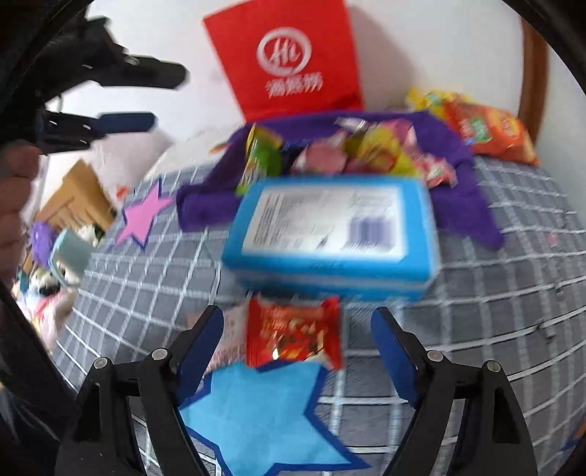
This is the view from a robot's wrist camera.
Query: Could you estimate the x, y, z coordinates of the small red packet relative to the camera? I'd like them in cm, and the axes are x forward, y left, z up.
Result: (15.3, 0.3, -6.3)
